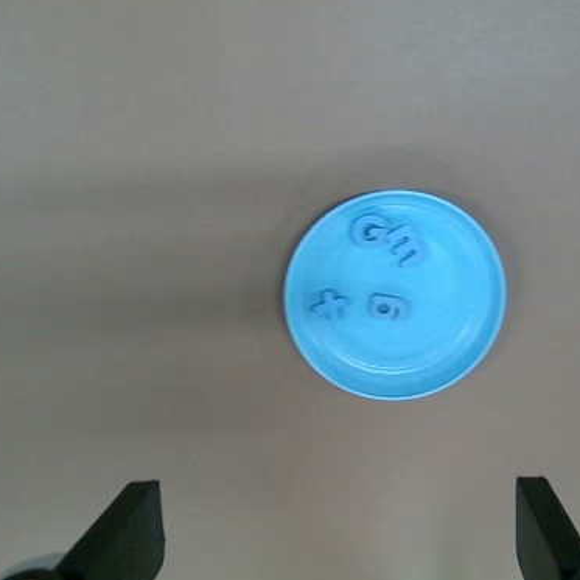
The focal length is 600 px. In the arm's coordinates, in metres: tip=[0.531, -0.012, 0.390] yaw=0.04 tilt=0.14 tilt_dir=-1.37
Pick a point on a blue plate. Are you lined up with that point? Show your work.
Blue plate: pixel (394, 282)
Going straight down, the gripper lands at: (351, 226)
Error right in the image: about 0.038 m
Error up in the image: about -0.055 m
Image right, in the arm's axes = (cos(yaw), sin(yaw)) = (cos(0.04), sin(0.04)) = (0.999, 0.040)
Image up, in the arm's axes = (-sin(yaw), cos(yaw)) = (-0.040, 0.999)
Move = error right * image right + error up * image up = 0.038 * (0.999, 0.040) + (-0.055) * (-0.040, 0.999) = (0.040, -0.053) m
Goal = tip + move = (0.531, -0.012) + (0.040, -0.053) = (0.571, -0.065) m
Length of the move = sqrt(0.040^2 + (-0.053)^2) = 0.066 m
Lined up (within 0.02 m)? 0.066 >= 0.02, so no
